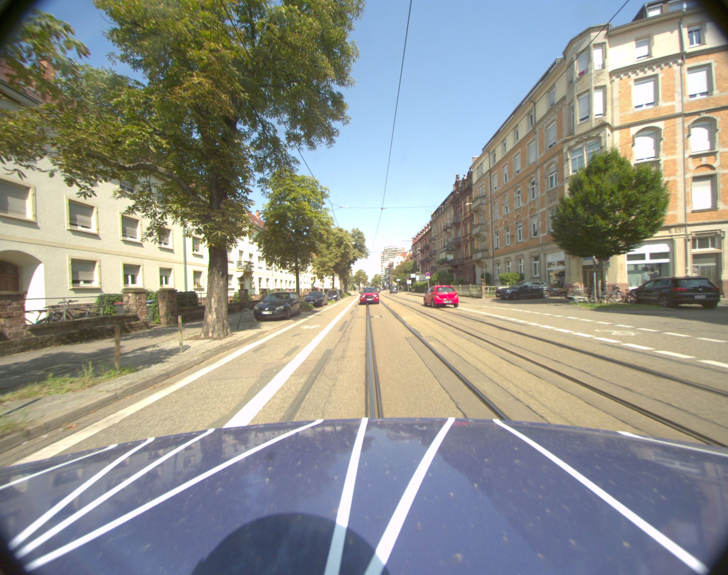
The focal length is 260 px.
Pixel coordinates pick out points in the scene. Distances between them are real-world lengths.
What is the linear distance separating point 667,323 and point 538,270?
1788 centimetres

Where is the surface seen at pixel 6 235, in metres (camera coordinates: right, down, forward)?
(-14.94, -2.26, 10.65)

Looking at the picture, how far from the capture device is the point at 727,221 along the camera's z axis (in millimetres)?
16818

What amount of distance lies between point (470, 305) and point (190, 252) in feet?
77.1

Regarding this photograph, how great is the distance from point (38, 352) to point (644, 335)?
1695 cm

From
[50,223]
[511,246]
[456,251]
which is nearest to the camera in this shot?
[50,223]

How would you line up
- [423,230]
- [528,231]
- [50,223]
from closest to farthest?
[50,223] < [528,231] < [423,230]

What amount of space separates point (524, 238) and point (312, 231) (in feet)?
75.3

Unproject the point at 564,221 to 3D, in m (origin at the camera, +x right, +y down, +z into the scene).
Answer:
(12.42, -4.30, 15.93)

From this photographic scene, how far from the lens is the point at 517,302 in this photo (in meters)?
19.5

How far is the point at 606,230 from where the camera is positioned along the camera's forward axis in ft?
46.4

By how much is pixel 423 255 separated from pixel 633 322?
225 ft

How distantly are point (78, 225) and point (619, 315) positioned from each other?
27.4m

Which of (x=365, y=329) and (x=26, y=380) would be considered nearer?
(x=26, y=380)

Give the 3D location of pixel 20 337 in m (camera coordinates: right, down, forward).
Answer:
(-8.87, 1.21, 6.58)

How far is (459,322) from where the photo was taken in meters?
10.6

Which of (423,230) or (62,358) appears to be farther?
(423,230)

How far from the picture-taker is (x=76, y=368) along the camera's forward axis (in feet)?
18.7

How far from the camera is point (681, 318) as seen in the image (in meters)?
10.4

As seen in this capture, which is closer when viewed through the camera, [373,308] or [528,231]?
[373,308]

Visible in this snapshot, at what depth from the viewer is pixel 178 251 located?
20379 mm

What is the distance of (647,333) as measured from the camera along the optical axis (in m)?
7.67

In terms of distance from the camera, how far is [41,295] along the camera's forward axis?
1179 cm
